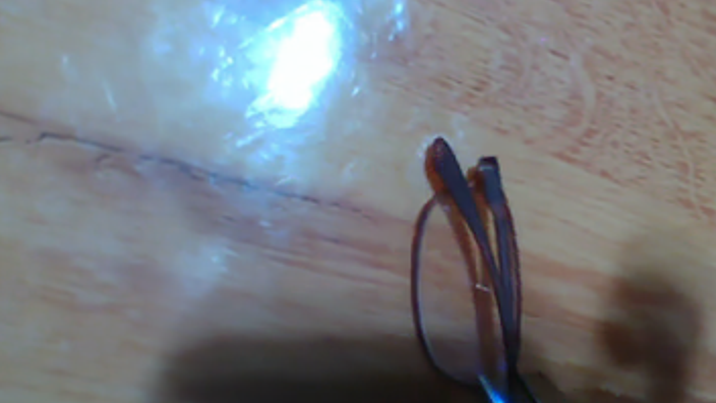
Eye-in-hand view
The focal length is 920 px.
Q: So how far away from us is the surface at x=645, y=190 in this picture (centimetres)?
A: About 24.0 centimetres.
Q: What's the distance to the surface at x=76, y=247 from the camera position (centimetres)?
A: Roughly 22.2 centimetres from the viewpoint.
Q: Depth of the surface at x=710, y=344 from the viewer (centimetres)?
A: I'd say 24.2 centimetres.
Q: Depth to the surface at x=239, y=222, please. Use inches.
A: It's about 8.9 inches away.
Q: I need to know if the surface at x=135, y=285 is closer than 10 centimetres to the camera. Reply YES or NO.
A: NO
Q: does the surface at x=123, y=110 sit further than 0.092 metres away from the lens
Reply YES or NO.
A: YES
